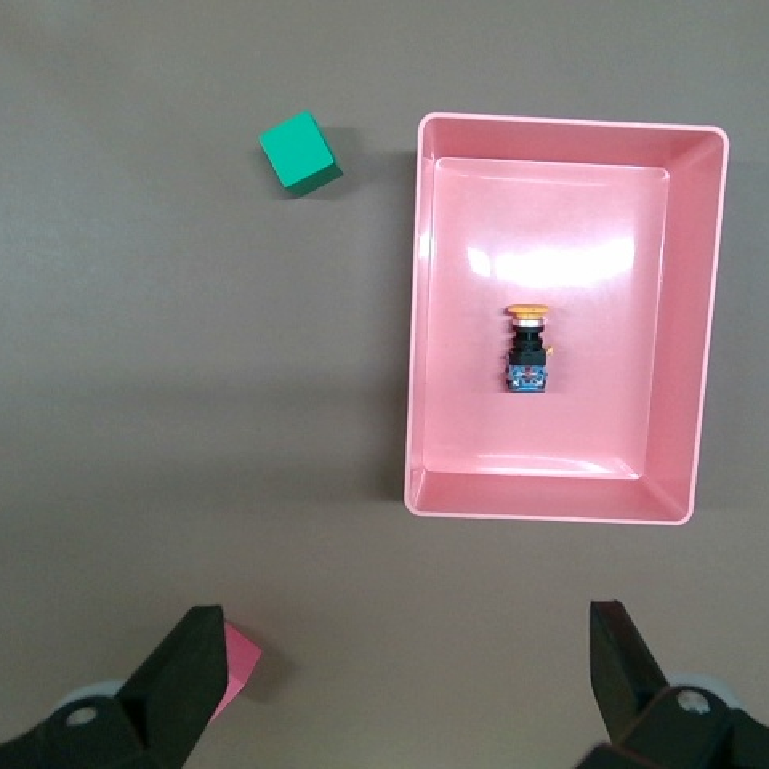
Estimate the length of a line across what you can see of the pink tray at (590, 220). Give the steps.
Actual span ~ 32.1 cm
Edge pixels: (554, 519), (574, 121)
Apparent span = sqrt((574 - 554)**2 + (519 - 121)**2) = 399 px
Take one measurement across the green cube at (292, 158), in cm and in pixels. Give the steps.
Actual span ~ 4.9 cm
Edge pixels: (275, 168), (326, 141)
Apparent span = sqrt((326 - 275)**2 + (168 - 141)**2) = 58 px
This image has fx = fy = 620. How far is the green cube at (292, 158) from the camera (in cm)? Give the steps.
Distance = focal length * actual span / apparent span = 620 * 4.9 / 58 = 52.4 cm
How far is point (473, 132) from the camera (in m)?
0.498
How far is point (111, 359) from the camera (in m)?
0.594
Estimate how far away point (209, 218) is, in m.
0.576
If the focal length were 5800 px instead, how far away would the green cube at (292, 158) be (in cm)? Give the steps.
Distance = focal length * actual span / apparent span = 5800 * 4.9 / 58 = 490.0 cm
